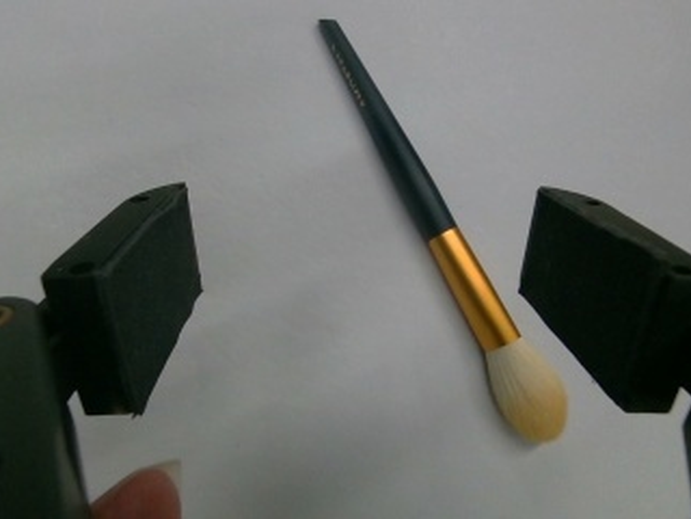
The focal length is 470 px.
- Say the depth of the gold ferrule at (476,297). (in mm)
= 169
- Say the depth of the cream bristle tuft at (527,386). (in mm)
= 165
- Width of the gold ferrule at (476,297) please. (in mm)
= 14
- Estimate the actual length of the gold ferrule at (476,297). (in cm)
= 4.5
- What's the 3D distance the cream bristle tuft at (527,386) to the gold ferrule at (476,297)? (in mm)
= 36
